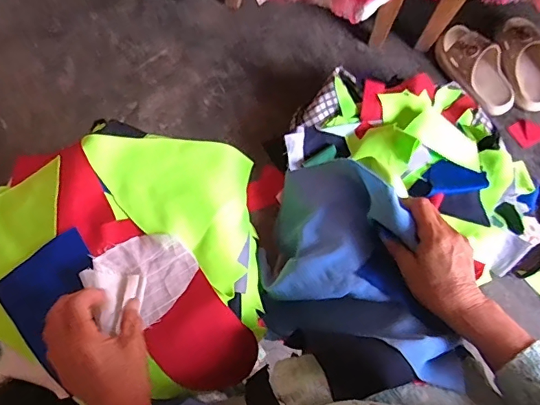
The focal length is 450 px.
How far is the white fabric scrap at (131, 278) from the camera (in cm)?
48.1
